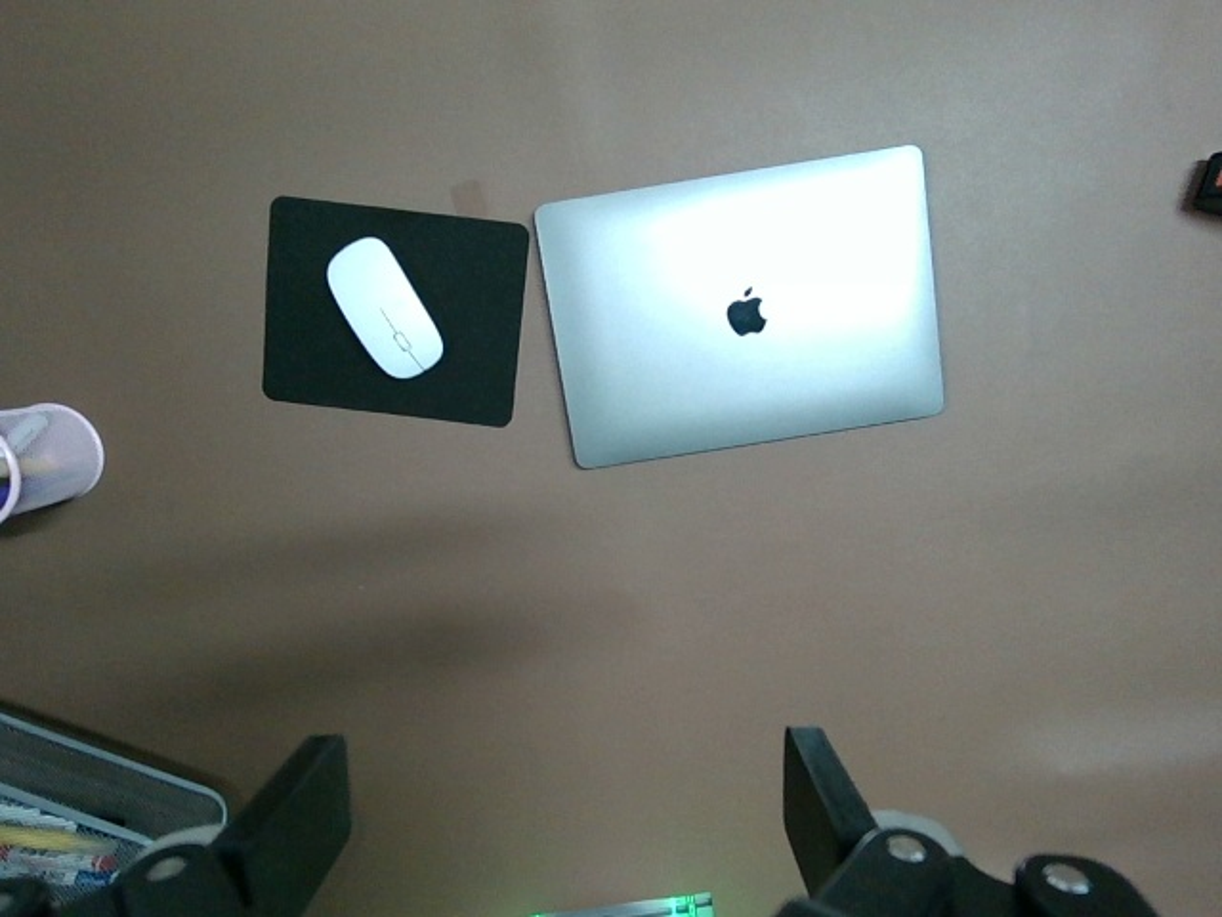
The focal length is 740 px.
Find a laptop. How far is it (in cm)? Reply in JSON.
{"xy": [749, 306], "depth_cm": 58.5}
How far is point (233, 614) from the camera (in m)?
0.636
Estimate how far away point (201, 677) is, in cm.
64.5
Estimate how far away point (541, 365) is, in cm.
59.9
